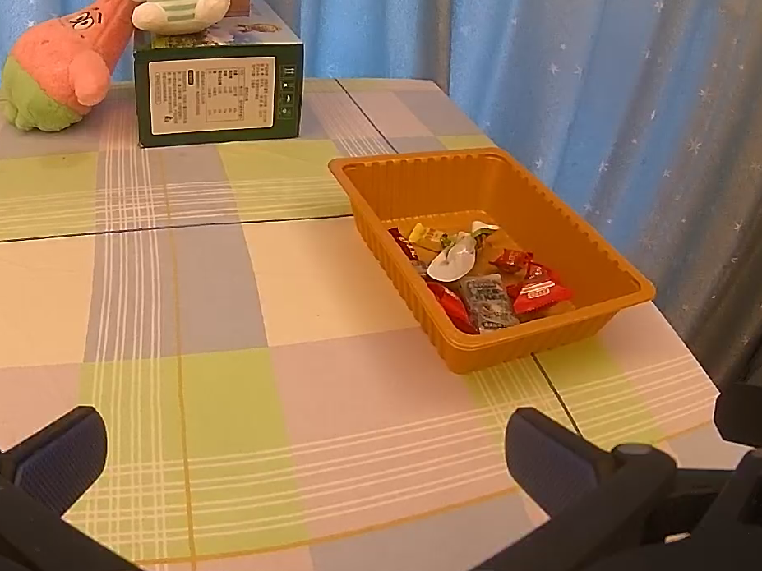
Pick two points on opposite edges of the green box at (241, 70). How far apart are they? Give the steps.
Physical size ~ 20.5 cm
Endpoints: (134, 77), (304, 66)
Apparent size = sqrt((304 - 134)**2 + (77 - 66)**2) = 170 px
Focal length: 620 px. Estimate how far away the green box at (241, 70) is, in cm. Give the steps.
Distance from the camera = focal length * physical size / apparent size = 620 * 20.5 / 170 = 74.8 cm
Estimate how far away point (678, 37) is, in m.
0.947
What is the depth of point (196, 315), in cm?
50.8
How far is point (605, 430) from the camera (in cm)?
43.1
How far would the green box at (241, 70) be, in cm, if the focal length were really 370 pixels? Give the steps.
Distance from the camera = focal length * physical size / apparent size = 370 * 20.5 / 170 = 44.6 cm
